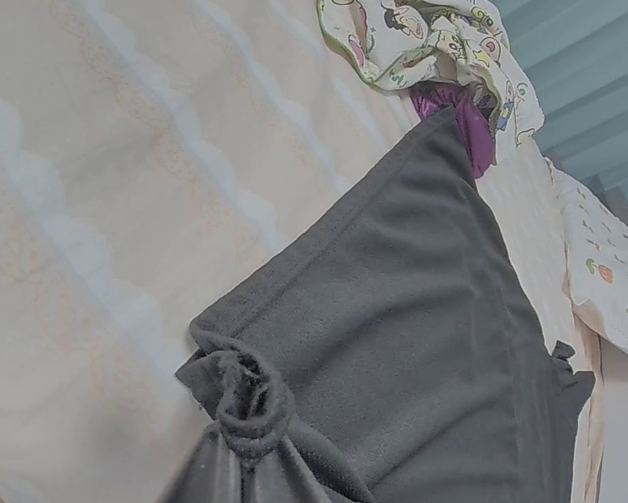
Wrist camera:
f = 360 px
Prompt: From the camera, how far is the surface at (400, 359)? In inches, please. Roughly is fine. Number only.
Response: 8

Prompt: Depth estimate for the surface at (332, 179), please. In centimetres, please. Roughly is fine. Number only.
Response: 22

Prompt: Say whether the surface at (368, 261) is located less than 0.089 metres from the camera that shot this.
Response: no

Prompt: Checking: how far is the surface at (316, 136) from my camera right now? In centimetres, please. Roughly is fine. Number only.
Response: 23

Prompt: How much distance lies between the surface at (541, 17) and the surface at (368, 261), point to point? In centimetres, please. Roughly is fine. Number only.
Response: 161

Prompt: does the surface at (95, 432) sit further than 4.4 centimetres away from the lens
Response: yes

